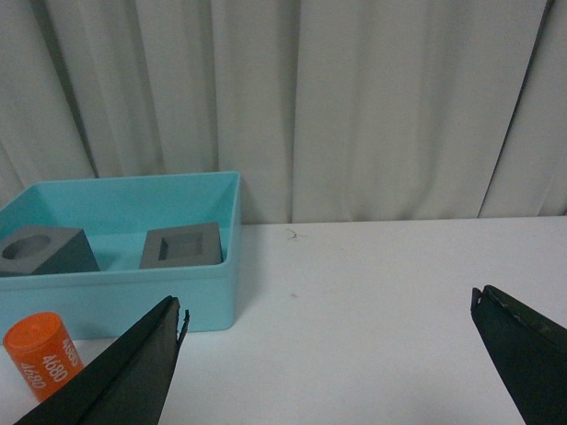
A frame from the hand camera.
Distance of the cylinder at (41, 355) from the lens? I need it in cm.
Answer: 31.7 cm
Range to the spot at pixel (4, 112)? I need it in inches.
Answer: 19.8 in
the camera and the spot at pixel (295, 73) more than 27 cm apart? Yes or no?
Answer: yes
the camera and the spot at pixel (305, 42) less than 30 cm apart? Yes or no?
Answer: no
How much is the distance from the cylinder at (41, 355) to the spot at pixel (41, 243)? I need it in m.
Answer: 0.189 m
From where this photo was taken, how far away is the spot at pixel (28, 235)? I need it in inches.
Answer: 18.1 in
